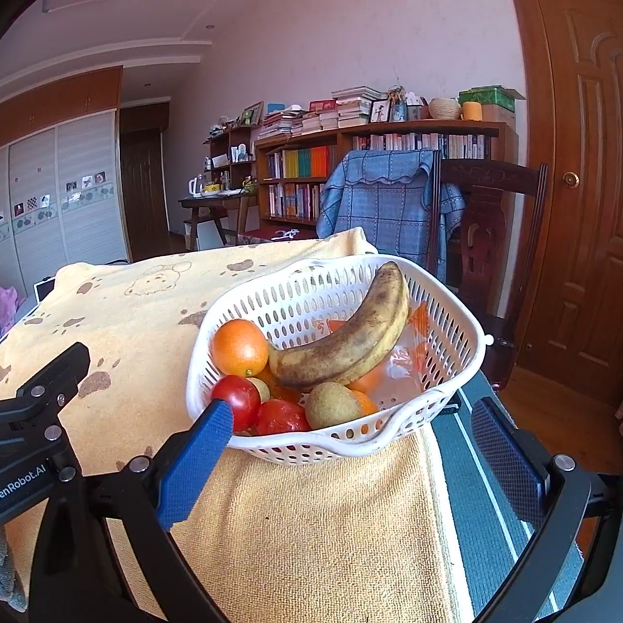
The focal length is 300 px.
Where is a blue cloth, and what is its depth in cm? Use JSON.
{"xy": [375, 191], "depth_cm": 113.6}
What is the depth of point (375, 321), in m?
0.17
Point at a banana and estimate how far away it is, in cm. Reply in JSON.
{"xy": [340, 358], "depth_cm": 16.3}
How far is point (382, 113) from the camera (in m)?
1.16
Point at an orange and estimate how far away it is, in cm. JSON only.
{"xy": [240, 346], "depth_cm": 17.6}
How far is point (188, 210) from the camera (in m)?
3.71
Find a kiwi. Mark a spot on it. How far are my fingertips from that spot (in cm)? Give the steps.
Where the fingertips would meet: at (351, 400), depth ≈ 12.9 cm
Kiwi: at (332, 406), depth ≈ 13.3 cm
Ahead = object depth - fingertip depth = 13.3 - 12.9 = 0.4 cm
Right of the fingertips ≈ -0.9 cm
Down from the fingertips ≈ 0.4 cm
Distance = √(ahead² + right² + down²) = √(0.4² + (-0.9)² + 0.4²) = 1.1 cm
